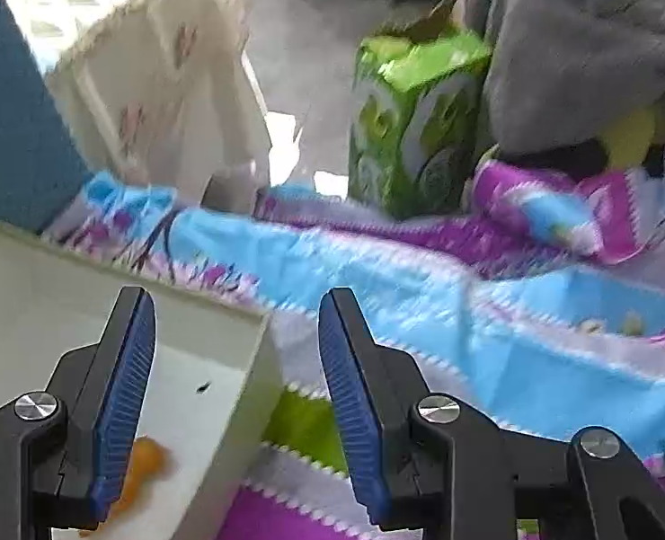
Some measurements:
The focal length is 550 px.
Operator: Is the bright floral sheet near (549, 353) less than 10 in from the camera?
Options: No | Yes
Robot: No
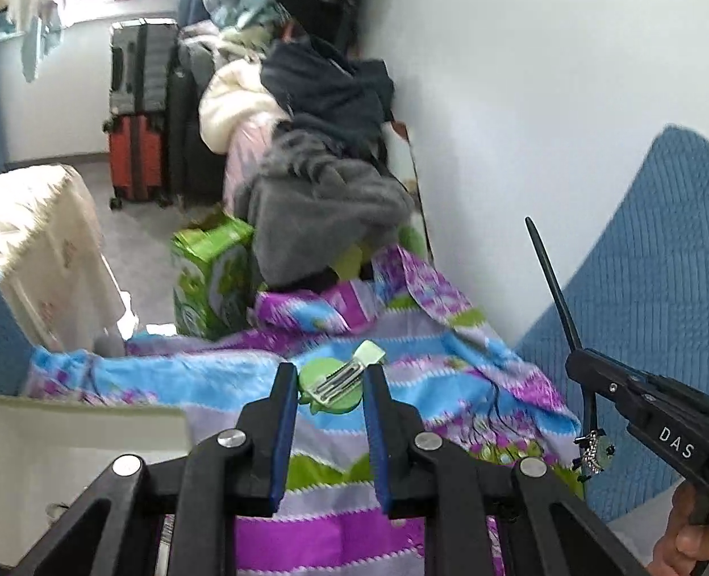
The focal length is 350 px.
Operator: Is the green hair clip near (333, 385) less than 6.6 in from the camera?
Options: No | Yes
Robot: Yes
